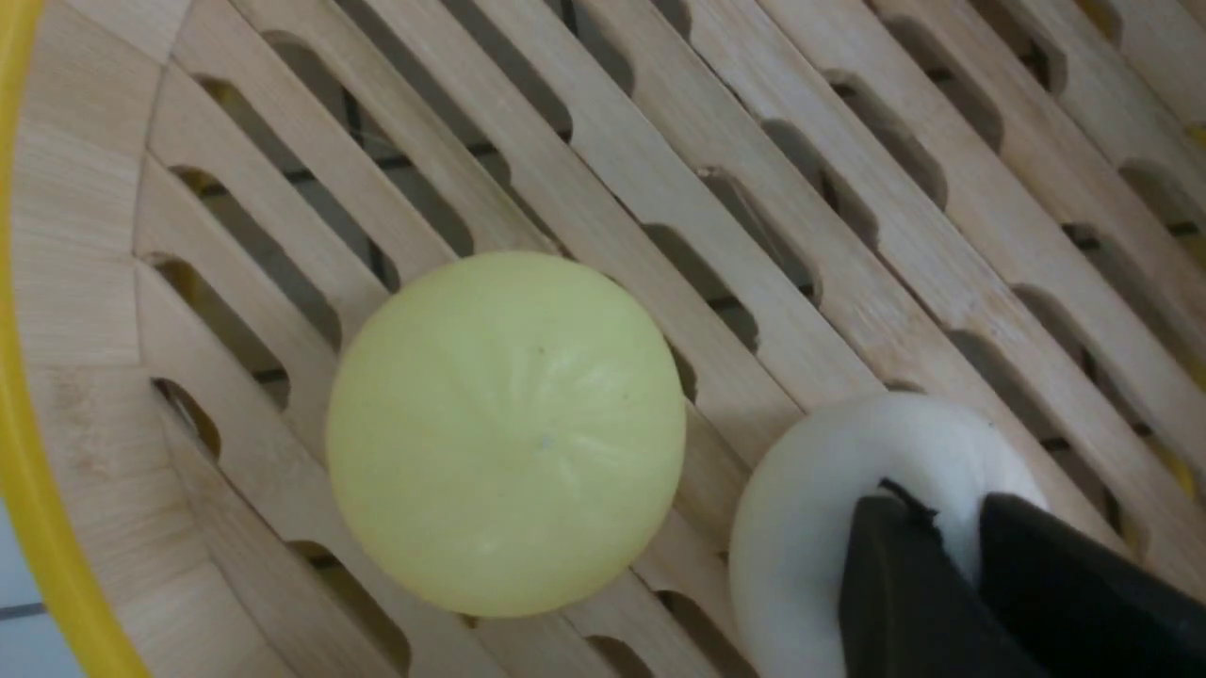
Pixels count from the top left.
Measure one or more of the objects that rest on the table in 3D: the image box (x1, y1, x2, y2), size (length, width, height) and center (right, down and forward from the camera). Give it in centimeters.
1. yellow round object: [327, 252, 686, 617], [5.2, 5.2, 3.6], [-1.3, 1.5, 13.6] cm

